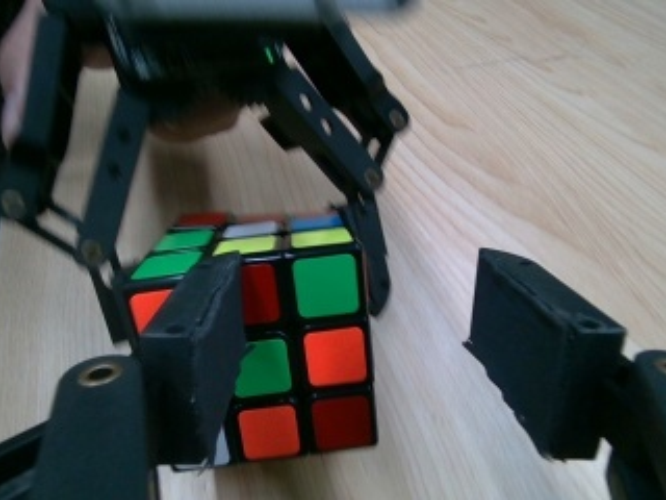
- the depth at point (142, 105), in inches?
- 4.9in
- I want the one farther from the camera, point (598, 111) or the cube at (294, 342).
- point (598, 111)
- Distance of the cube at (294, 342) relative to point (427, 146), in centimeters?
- 19.2cm
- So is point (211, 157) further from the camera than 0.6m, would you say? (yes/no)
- no
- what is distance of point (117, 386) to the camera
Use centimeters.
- 5.9cm
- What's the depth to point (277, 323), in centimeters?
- 9.8cm
